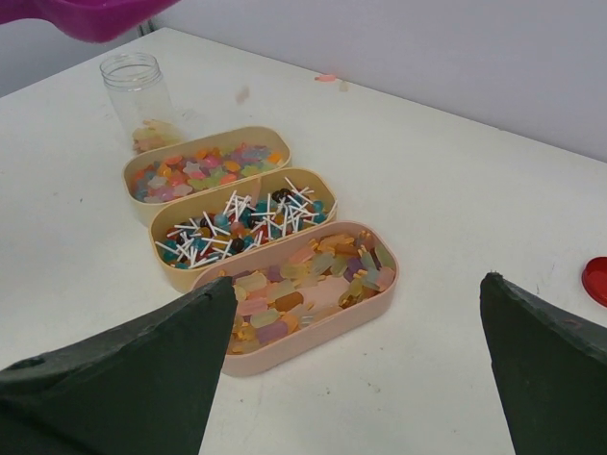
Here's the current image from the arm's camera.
Input: what is distance of the outer beige tray @ (253, 135) to the camera
Answer in cm.
Output: 54.5
Input: What's the spacing between the jaw tips and the magenta plastic scoop @ (94, 19) in cm?
Output: 29.2
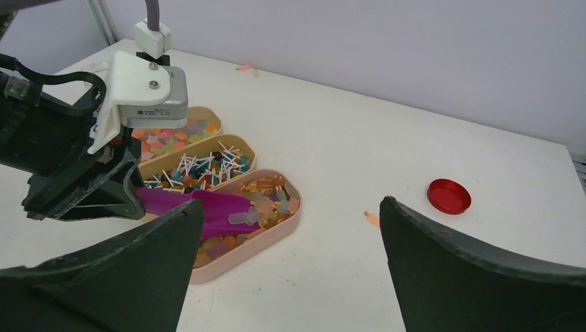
Input: what is distance of the outer beige tray @ (204, 273) to the camera
Answer in cm.
Output: 34.9
Input: What's the spacing between the jaw tips and the magenta plastic scoop @ (220, 204) in cm?
Output: 26.6
